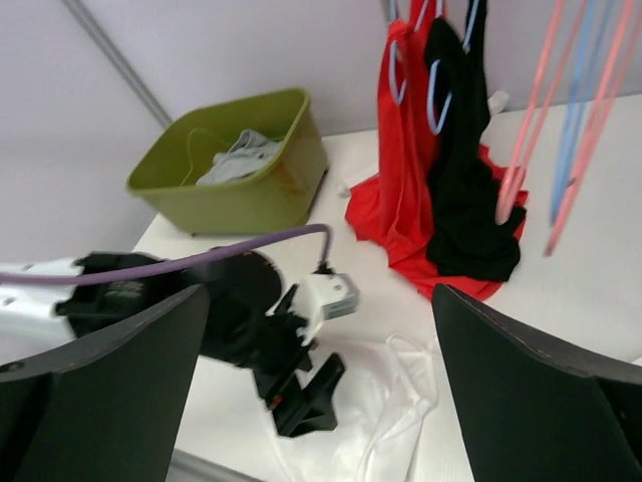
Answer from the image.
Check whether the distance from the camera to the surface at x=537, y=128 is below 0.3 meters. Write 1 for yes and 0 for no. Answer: 0
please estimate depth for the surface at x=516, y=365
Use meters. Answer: I'd estimate 0.087 meters.
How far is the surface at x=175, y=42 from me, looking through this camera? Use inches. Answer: It's 35.0 inches away.
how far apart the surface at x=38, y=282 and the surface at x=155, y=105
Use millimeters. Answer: Just about 883 millimeters.
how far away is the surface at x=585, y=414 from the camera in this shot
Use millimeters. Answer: Estimated at 64 millimeters.
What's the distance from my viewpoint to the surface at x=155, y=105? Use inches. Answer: Somewhere near 41.5 inches.
